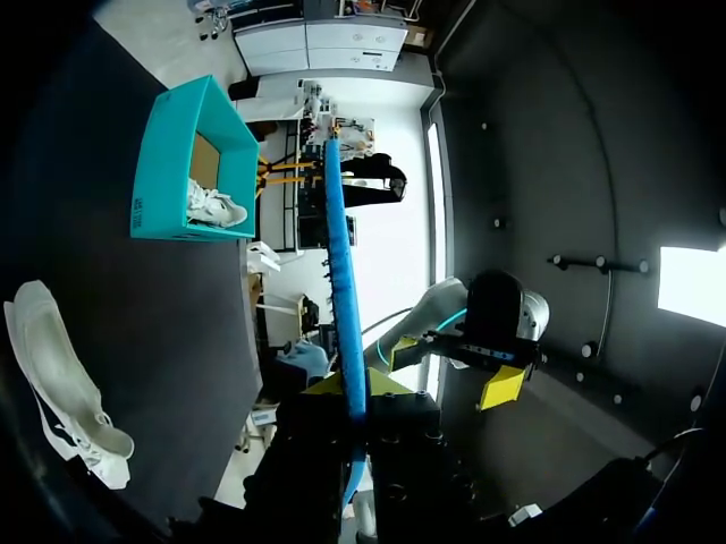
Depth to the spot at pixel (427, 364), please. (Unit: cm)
Approx. 349 centimeters
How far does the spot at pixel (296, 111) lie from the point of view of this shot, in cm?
Approx. 224 centimeters
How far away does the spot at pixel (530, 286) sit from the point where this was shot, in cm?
Approx. 229 centimeters
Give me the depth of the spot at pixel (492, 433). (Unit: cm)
Approx. 271 centimeters
